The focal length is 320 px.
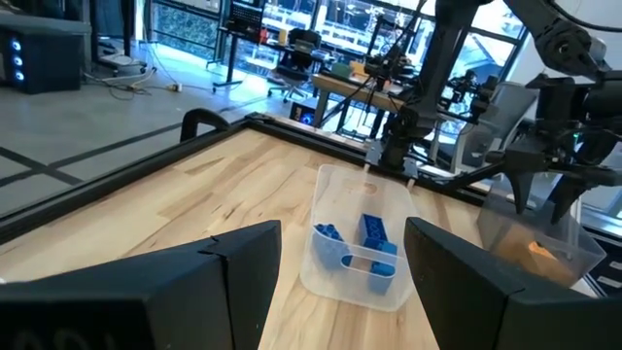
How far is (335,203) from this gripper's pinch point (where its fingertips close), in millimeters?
448

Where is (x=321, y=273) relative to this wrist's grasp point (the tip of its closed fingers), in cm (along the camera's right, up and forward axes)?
(-0.3, -8.5, 23.2)

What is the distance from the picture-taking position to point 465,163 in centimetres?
219.3

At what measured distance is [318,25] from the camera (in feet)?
12.563

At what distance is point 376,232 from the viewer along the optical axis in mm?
454

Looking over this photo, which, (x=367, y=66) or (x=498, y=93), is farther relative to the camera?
(x=498, y=93)

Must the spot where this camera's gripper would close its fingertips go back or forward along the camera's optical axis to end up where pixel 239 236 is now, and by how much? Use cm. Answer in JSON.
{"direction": "back", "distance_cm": 2.5}

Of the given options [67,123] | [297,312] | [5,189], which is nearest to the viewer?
[297,312]

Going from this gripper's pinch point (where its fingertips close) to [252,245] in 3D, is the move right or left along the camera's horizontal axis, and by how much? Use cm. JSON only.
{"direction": "left", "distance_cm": 2.6}

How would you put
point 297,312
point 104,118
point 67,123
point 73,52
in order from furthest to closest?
point 73,52, point 104,118, point 67,123, point 297,312

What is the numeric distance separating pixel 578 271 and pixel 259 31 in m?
3.995

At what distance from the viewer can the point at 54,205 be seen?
350mm

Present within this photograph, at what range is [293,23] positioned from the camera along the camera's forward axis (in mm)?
3877

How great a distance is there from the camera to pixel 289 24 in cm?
388.9

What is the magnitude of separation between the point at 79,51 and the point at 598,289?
12.168 ft

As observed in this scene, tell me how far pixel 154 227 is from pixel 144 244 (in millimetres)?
32

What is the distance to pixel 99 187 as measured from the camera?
40.2 cm

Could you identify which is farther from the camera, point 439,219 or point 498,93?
point 498,93

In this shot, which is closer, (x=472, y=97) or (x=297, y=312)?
(x=297, y=312)

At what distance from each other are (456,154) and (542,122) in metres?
1.821

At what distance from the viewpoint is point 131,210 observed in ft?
1.311

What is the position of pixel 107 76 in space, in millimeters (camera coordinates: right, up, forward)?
(-2236, 1100, 3369)

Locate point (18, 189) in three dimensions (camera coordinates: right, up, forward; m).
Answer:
(-1.501, -0.056, 1.584)

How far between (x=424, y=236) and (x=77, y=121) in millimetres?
2997

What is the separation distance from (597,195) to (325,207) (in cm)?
410.4

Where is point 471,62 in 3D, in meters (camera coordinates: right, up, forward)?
(1.961, 1.436, 3.887)

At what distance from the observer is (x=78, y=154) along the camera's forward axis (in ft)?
6.567
